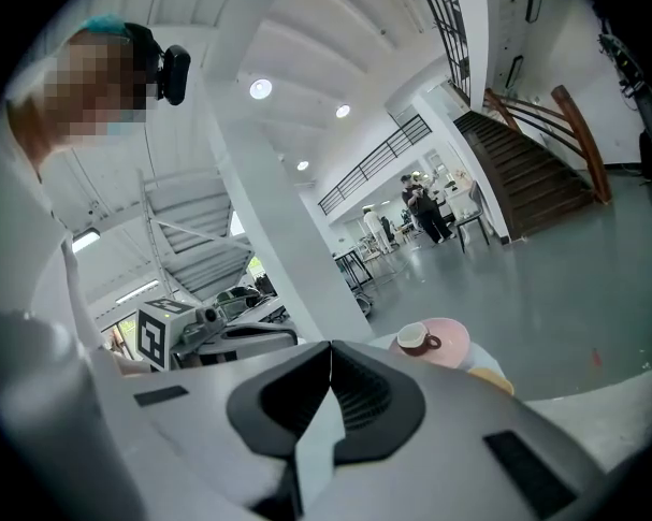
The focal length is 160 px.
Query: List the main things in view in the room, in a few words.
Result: Cup, plate, staircase, pillar, people, chair, railing
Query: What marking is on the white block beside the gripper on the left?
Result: It has a black and white square marker pattern on its sides.
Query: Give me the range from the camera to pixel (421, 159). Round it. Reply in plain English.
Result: 13 ft or so.
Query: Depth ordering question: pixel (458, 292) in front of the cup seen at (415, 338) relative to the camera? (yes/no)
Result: No
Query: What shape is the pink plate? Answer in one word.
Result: Round
